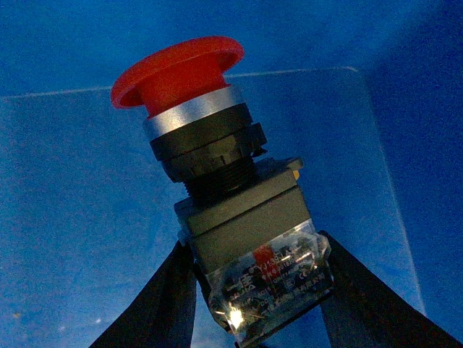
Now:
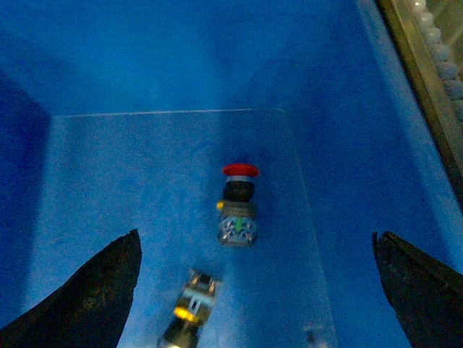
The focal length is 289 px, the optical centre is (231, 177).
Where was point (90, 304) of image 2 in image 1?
on the gripper
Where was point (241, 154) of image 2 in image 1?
[300, 147]
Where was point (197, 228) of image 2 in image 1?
hidden
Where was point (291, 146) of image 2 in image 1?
[377, 128]
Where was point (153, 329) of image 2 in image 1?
out of view
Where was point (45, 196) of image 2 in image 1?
out of view
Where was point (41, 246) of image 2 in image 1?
out of view
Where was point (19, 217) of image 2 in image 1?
out of view
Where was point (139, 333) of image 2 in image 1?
out of view
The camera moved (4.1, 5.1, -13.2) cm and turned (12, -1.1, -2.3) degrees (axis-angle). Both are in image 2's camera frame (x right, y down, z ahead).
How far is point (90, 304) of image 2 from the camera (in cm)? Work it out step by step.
Match in image 1: it moves with the camera, so can't triangulate
Estimated depth ~ 7.1 cm
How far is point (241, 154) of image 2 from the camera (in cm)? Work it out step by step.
Match in image 1: (300, 147)
Lens distortion: small
Corrected for the turn = (300, 147) rotated by (-12, 1.1, 2.3) degrees = (306, 211)
Parallax in x = 306 - 241 = 65 px
Pixels from centre = 306 - 231 = 75 px
Depth = (focal length * move right - pixels from centre * move ahead) / parallax = (289 * 4.1 - 75 * (-13.2)) / 65 = (1184.9 - (-990)) / 65 = 2174.9 / 65 = 33.5 cm
